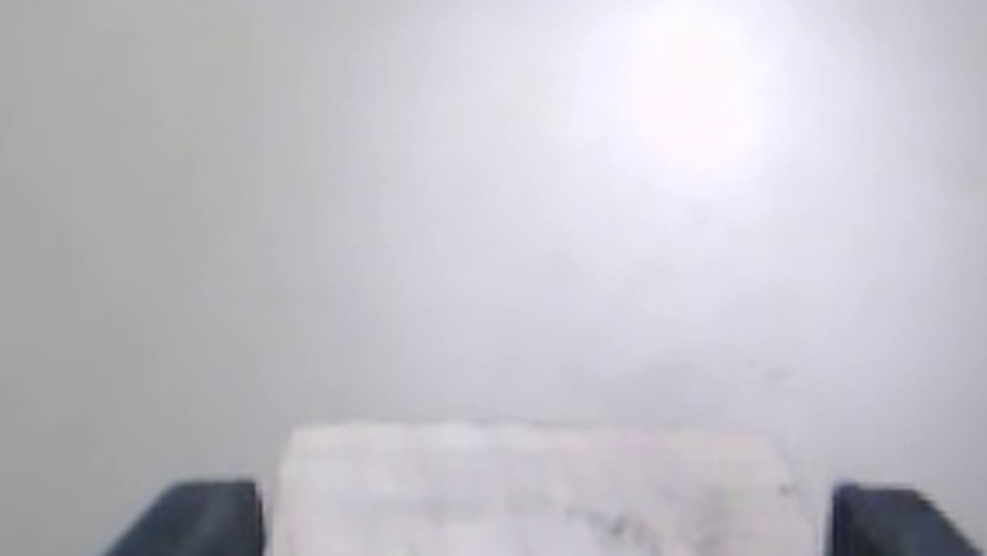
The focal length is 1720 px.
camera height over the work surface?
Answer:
33.8 cm
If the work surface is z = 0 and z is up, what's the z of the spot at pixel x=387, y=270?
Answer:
0.0 cm
